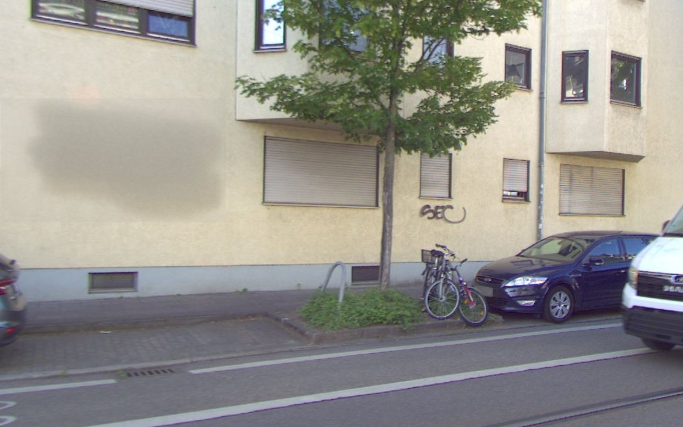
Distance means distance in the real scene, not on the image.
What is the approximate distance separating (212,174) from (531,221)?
803cm

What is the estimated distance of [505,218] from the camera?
14224mm

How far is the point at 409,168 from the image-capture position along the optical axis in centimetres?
1303

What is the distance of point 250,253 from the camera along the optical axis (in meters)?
11.5

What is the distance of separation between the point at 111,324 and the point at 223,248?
2825 millimetres

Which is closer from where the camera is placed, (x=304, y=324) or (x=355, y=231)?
(x=304, y=324)

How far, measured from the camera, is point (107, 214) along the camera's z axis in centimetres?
1047

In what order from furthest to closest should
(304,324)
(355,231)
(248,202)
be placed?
(355,231)
(248,202)
(304,324)

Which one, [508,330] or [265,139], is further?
[265,139]

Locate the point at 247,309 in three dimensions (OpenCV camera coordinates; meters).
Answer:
(-1.51, 1.52, 9.72)

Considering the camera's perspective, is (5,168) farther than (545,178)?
No

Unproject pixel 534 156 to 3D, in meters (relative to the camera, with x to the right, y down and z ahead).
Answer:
(4.92, -1.38, 14.58)

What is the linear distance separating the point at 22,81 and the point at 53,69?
0.49m

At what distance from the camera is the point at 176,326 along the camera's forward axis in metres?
9.02

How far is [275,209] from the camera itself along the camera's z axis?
11.7m

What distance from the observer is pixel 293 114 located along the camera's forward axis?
1080 centimetres

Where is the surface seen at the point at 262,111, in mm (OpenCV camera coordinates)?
(-1439, -1830, 11139)

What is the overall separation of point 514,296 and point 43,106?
8273mm

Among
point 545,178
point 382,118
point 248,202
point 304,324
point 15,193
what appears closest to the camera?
point 304,324

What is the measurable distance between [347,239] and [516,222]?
15.5 ft

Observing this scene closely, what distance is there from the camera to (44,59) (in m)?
10.1

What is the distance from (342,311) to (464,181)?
247 inches

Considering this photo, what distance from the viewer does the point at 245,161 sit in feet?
37.6
